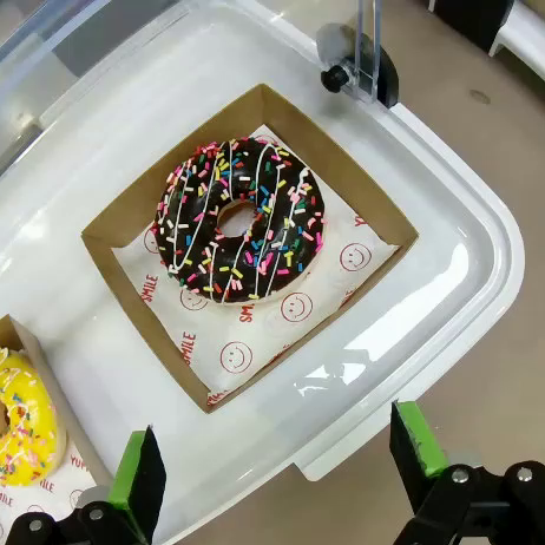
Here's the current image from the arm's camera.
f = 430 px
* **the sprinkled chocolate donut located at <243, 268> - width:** 9 centimetres.
